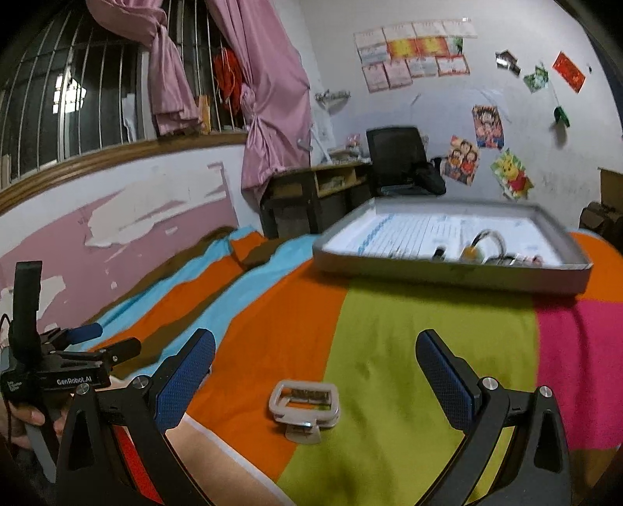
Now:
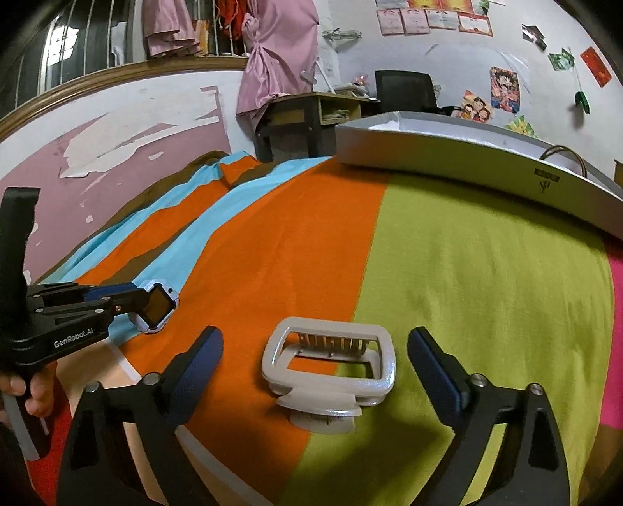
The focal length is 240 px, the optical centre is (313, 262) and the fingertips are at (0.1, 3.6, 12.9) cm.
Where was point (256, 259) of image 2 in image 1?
[262, 344]
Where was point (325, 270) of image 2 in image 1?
[304, 352]
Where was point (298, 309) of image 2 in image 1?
[290, 375]
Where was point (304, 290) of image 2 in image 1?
[293, 363]
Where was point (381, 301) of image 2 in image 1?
[339, 369]
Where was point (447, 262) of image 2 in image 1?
[381, 342]
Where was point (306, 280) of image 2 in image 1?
[293, 358]
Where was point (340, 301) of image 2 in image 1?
[314, 370]
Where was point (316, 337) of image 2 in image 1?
[300, 390]
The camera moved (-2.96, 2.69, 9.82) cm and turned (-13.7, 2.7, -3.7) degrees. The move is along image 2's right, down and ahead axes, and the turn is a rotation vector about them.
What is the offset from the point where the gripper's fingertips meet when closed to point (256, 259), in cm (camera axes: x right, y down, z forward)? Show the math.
Same point in image 1: (262, 344)
Lens distortion: too large to triangulate
Estimated depth ≈ 16.7 cm
Right of the camera = (x - centre x) * depth / focal length = (256 - 313) * 16.7 / 240 = -4.0 cm
Down from the camera = (y - centre y) * depth / focal length = (259 - 262) * 16.7 / 240 = -0.2 cm
From the fingertips = (right, down, depth) - fingertips = (-4.0, -0.2, 16.7) - (0.1, 3.6, 12.9) = (-4.1, -3.8, 3.8) cm
Would closing now pinch that exact spot? no
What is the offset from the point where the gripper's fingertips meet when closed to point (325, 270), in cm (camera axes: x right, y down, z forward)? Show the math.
Same point in image 1: (304, 352)
Lens distortion: small
With the camera's turn undone = (304, 352) rotated by (13.7, -2.7, 3.7) degrees = (290, 290)
Parallax in x = 290 - 325 = -35 px
Pixels from centre = 290 - 313 = -23 px
Depth = (focal length * move right - pixels from centre * move ahead) / parallax = (240 * (-2.96) - (-23) * 9.82) / (-35) = (-710.4 - (-225.86)) / (-35) = -484.54 / (-35) = 13.8 cm
Right of the camera = (x - centre x) * depth / focal length = (325 - 313) * 13.8 / 240 = 0.7 cm
Down from the camera = (y - centre y) * depth / focal length = (270 - 262) * 13.8 / 240 = 0.5 cm
From the fingertips = (right, down, depth) - fingertips = (0.7, 0.5, 13.8) - (0.1, 3.6, 12.9) = (0.6, -3.1, 0.9) cm
Would closing now pinch that exact spot? no
